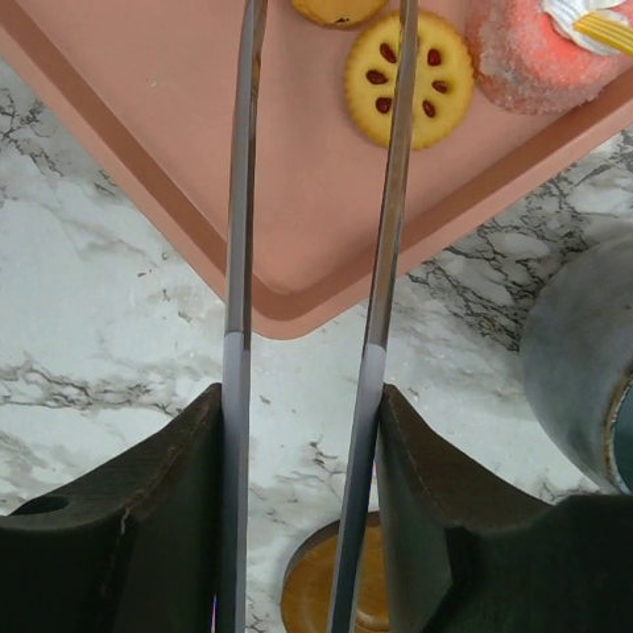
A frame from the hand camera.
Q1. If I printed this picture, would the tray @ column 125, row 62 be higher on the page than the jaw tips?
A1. Yes.

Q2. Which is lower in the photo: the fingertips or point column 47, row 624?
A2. Point column 47, row 624.

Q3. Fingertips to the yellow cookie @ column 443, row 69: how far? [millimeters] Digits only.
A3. 123

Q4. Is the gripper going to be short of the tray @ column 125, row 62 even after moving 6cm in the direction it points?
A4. Yes.

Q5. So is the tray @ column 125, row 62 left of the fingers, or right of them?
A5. left

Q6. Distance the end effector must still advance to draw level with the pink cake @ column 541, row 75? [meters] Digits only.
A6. 0.093

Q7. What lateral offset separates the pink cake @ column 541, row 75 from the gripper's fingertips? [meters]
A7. right by 0.074

